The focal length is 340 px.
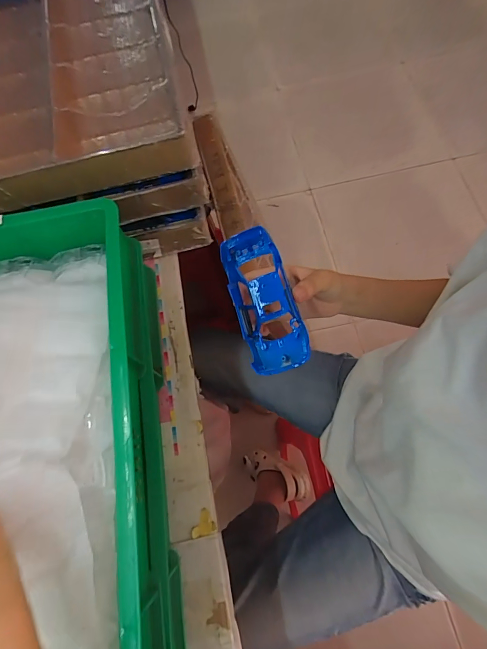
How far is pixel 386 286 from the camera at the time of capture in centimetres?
41.5

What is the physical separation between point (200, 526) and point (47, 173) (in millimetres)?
445

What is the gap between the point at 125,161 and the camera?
405mm

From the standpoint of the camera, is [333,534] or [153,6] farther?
[333,534]

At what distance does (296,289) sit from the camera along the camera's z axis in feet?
0.997

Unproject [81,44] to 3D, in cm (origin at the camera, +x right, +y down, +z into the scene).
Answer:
(-23.2, -40.1, 49.1)

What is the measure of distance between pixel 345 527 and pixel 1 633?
1.596ft

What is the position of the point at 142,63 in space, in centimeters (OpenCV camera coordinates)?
(-14.2, -36.9, 48.5)

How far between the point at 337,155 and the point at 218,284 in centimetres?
94.3

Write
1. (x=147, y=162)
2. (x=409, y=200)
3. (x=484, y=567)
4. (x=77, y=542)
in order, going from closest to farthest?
1. (x=484, y=567)
2. (x=77, y=542)
3. (x=147, y=162)
4. (x=409, y=200)

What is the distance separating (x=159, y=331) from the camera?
1.557ft

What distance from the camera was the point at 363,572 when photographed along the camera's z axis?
0.518m

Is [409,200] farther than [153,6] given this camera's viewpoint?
Yes

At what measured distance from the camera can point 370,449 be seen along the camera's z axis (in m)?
0.436

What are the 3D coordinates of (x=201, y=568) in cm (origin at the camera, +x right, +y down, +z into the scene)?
(-4.7, 27.5, 38.7)

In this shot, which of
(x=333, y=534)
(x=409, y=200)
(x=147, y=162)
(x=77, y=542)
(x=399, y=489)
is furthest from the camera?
(x=409, y=200)

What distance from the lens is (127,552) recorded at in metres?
0.276

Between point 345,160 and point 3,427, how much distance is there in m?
1.609

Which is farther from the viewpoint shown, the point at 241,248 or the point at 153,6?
the point at 153,6

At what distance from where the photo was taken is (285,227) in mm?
1423

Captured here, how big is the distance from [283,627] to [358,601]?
0.394 feet

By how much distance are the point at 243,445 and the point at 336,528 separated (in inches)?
21.88

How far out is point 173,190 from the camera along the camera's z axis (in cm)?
44.3
